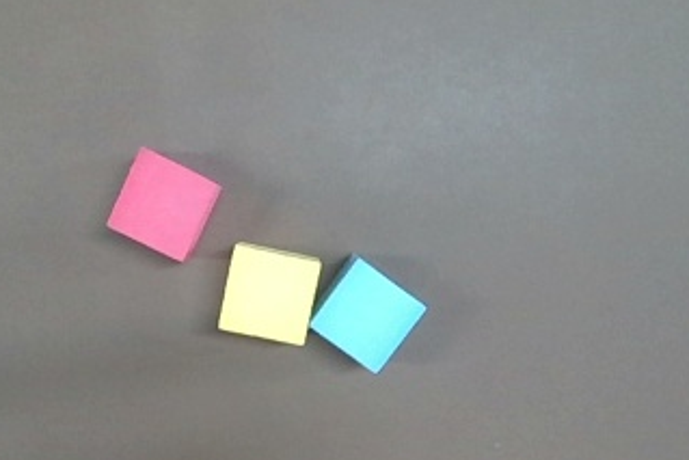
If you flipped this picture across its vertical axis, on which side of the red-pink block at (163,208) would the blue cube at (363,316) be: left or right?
Left.
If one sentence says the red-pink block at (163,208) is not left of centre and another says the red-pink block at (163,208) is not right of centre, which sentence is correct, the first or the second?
The second.
